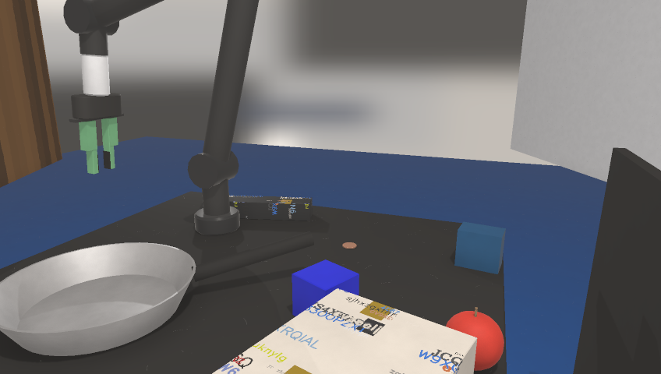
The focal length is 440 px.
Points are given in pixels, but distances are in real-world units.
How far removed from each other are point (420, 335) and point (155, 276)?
0.42 m

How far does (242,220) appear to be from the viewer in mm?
916

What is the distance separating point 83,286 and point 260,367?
39.0 cm

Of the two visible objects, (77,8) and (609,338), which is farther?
(77,8)

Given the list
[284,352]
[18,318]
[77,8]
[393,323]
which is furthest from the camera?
[77,8]

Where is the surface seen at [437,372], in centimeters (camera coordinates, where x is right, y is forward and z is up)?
(9.0, 37.1, -15.6)

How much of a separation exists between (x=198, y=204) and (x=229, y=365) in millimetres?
684

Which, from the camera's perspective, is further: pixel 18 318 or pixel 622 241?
pixel 622 241

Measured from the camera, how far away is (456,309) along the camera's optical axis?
1.911 ft

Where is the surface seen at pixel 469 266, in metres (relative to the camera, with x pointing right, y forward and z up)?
(0.221, 0.700, -0.126)

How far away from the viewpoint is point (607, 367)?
2.277ft

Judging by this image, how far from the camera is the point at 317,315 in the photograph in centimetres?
45.3

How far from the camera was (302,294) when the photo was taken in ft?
1.79

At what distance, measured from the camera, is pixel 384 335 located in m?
0.42

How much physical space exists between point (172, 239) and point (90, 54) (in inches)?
15.56

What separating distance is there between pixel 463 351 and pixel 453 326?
65 mm

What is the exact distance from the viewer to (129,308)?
0.57 m

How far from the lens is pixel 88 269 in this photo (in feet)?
2.14

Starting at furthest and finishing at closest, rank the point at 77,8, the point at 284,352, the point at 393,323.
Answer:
1. the point at 77,8
2. the point at 393,323
3. the point at 284,352

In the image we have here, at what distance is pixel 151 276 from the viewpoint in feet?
2.17

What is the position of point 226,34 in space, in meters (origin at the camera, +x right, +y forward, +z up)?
(-0.173, 0.731, 0.253)

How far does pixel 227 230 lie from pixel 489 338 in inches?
20.95
